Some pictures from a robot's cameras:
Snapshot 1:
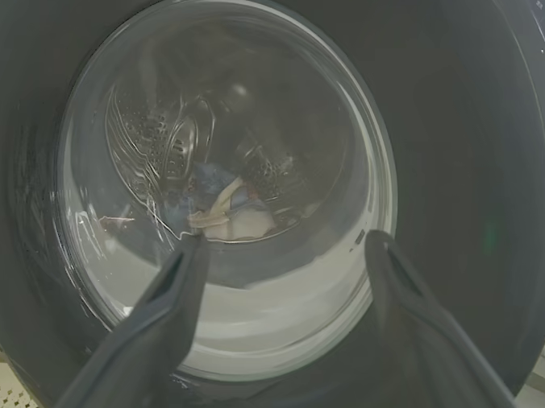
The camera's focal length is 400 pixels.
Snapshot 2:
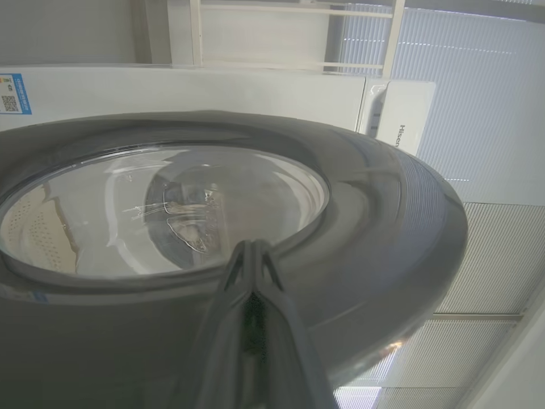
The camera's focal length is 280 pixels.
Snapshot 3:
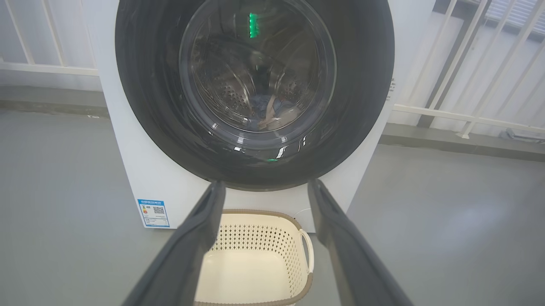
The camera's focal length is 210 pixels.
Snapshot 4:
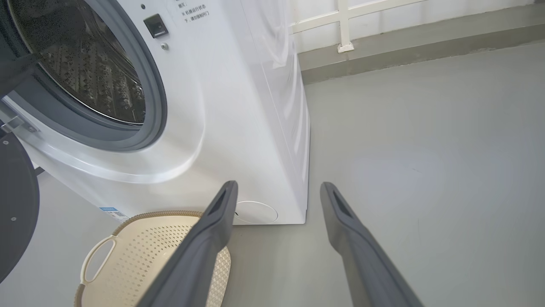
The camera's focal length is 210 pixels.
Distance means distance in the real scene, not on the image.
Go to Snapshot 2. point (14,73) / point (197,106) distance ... 12.6 inches
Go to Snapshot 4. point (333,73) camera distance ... 37.6 inches
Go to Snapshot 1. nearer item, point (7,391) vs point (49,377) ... point (49,377)
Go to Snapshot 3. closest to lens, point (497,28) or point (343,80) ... point (343,80)
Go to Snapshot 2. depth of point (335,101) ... 16.8 inches
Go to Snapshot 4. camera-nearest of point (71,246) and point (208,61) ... point (208,61)
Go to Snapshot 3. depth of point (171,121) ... 15.2 inches
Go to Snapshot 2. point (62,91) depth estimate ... 17.2 inches
